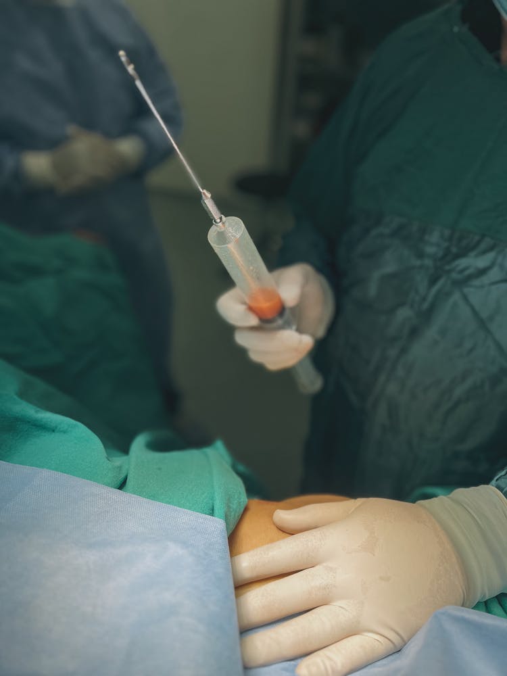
Prompt: Let me know the depth of the point at (480, 49). Answer in a sentence.
Response: Looking through the camera, the point at (480, 49) is about 0.948 meters away.

Prompt: How far is the long metal needle seen at (145, 95) from where the picture was taken? Answer in a sentence.
Response: The image puts the long metal needle seen at (145, 95) at a depth of 0.831 meters.

Prompt: How far off is the point at (385, 225) from whoever took this picture? Answer in a sentence.
Response: The depth of the point at (385, 225) is 1.023 meters.

Prompt: What's the depth to the point at (355, 231)? Answer in a sentence.
Response: From the viewpoint of this photo, the point at (355, 231) is 1.075 meters away.

Prompt: Any idea how far the long metal needle seen at (145, 95) is from the point at (494, 138)? Answer in a sentence.
Response: The distance of the long metal needle seen at (145, 95) from the point at (494, 138) is about 0.370 meters.

Prompt: Give me the depth of the point at (494, 138). Answer in a sentence.
Response: Seen from the camera, the point at (494, 138) lies at a depth of 0.917 meters.

